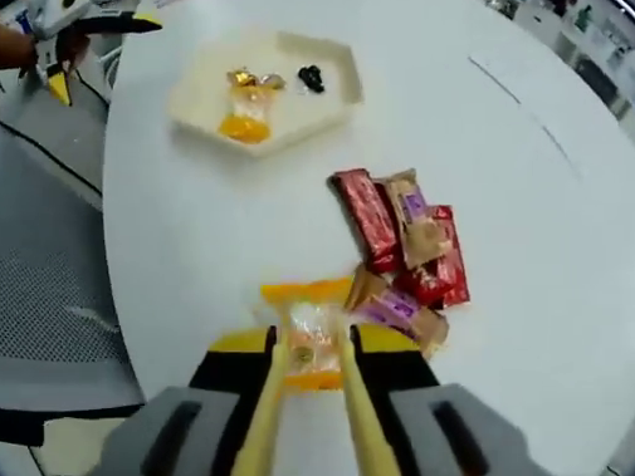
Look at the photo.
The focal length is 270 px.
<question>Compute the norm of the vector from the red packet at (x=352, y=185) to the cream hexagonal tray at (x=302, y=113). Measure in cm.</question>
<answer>approx. 10.2 centimeters</answer>
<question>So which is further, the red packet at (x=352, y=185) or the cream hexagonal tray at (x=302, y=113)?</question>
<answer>the cream hexagonal tray</answer>
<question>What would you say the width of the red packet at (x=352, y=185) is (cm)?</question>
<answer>approx. 2.7 centimeters</answer>
